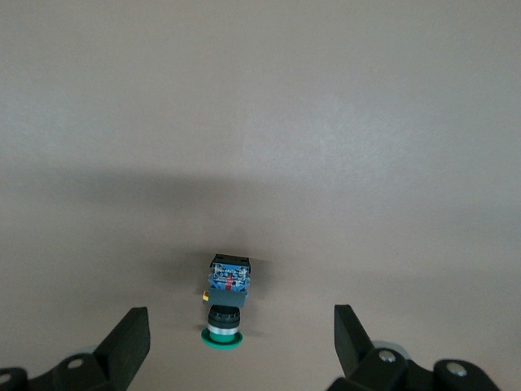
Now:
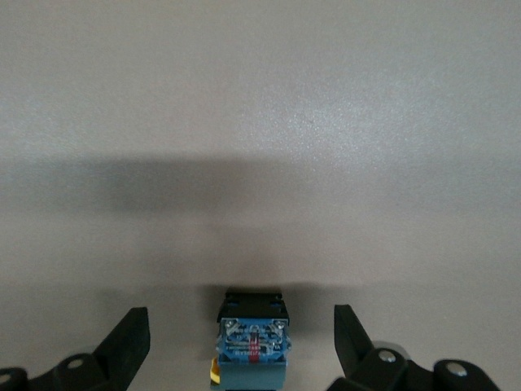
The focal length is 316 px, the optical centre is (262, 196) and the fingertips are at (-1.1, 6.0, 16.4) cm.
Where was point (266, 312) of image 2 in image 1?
[238, 262]
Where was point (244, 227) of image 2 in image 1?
[228, 216]
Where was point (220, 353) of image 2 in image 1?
[210, 283]
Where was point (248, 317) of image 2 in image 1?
[227, 263]
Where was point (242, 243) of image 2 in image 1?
[228, 225]
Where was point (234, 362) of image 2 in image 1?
[217, 288]
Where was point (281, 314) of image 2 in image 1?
[246, 264]
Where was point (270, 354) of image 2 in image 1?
[237, 286]
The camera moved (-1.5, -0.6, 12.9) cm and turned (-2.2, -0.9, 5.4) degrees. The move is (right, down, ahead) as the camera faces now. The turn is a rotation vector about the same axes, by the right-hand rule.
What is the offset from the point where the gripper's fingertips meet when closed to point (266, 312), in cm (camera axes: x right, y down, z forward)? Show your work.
Same point in image 1: (238, 262)
Lens distortion: small
Without the rotation = (238, 262) rotated by (2.2, 0.9, -5.4) degrees = (249, 251)
Parallax in y = 251 - 312 = -61 px
Pixels from centre = 251 - 196 = 55 px
Depth = (focal length · move down - pixels from centre · move ahead) / parallax = (316 · (-0.6) - 55 · 12.9) / (-61) = (-189.6 - 709.5) / (-61) = -899.1 / (-61) = 14.7 cm
Right of the camera = (x - centre x) · depth / focal length = (266 - 262) · 14.7 / 316 = 0.2 cm
Down from the camera = (y - centre y) · depth / focal length = (312 - 196) · 14.7 / 316 = 5.4 cm
From the fingertips = (right, down, depth) - fingertips = (0.2, 5.4, 14.7) - (-1.1, 6.0, 16.4) = (1.3, -0.6, -1.7) cm
Would the fingertips close on that exact spot? yes
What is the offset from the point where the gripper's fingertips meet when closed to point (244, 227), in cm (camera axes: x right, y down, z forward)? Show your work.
Same point in image 1: (228, 216)
Lens distortion: small, but there's too little parallax to triangulate reliably
Depth ≈ 16.8 cm
Right of the camera = (x - centre x) · depth / focal length = (244 - 262) · 16.8 / 316 = -1.0 cm
Down from the camera = (y - centre y) · depth / focal length = (227 - 196) · 16.8 / 316 = 1.6 cm
From the fingertips = (right, down, depth) - fingertips = (-1.0, 1.6, 16.8) - (-1.1, 6.0, 16.4) = (0.1, -4.4, 0.4) cm
Would the fingertips close on that exact spot? no
